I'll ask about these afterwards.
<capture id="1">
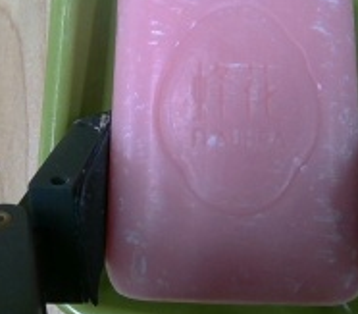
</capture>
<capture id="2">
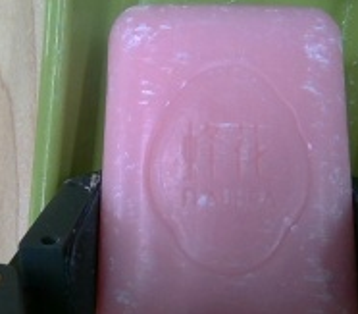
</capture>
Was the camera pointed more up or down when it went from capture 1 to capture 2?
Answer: up
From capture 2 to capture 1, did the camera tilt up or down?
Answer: down
